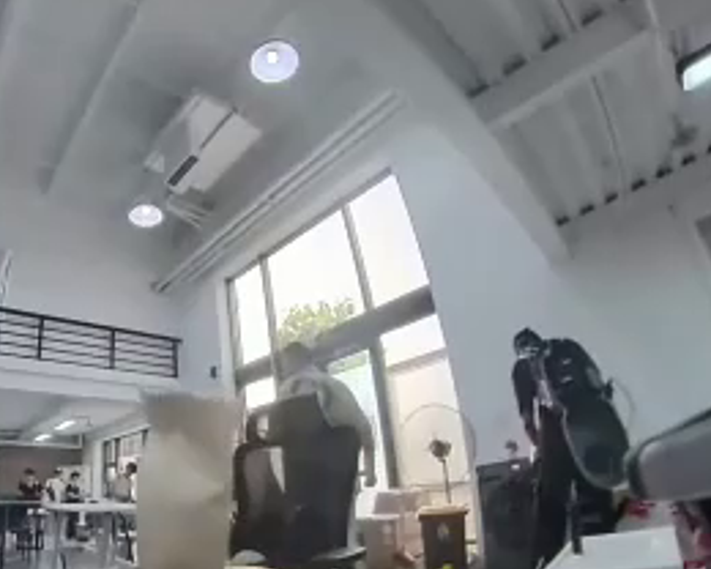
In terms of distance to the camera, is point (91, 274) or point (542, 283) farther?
point (91, 274)

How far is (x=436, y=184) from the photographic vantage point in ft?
15.673

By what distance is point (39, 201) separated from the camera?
17.295 ft

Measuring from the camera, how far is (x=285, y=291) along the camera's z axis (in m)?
5.824

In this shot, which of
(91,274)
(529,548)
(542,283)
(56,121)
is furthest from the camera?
(91,274)

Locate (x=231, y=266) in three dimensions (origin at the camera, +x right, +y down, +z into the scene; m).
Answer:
(-1.838, -0.305, 6.183)

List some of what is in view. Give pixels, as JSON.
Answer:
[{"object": "toothbrush", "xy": [179, 559]}]

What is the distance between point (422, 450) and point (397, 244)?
227.4 cm

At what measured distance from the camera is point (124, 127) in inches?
199.24

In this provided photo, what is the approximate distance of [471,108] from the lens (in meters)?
2.234

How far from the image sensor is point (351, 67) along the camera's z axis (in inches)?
209.99

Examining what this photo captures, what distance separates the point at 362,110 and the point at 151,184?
10.789 ft

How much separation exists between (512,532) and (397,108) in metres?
4.351

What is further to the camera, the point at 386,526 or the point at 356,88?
the point at 356,88

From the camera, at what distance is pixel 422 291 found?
4763 millimetres

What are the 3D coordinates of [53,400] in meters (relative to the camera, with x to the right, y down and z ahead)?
(-4.172, 1.608, 4.581)

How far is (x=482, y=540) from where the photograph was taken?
10.016ft

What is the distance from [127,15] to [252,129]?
205.8 centimetres
